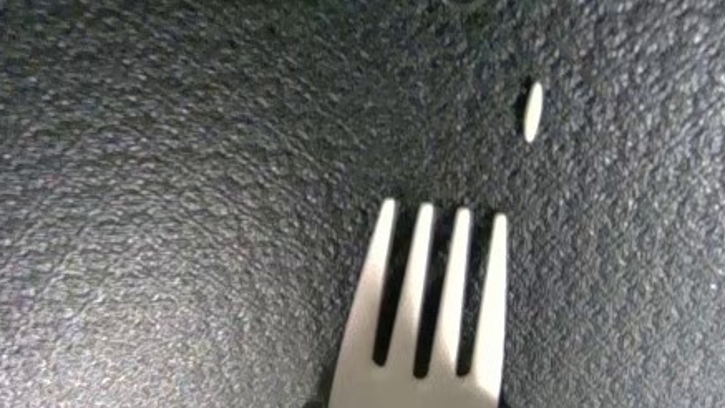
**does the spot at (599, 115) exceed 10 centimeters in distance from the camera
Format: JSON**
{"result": false}

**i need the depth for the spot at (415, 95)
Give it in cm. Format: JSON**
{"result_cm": 7.0}

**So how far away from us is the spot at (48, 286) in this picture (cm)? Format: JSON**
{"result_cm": 9.3}

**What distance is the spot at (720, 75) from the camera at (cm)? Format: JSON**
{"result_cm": 6.4}

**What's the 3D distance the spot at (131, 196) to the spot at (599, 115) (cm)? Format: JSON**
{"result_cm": 6.7}

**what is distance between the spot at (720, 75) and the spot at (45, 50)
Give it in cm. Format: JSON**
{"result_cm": 8.6}

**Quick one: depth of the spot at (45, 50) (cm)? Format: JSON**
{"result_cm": 7.4}

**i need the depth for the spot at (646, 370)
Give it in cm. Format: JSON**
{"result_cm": 8.5}

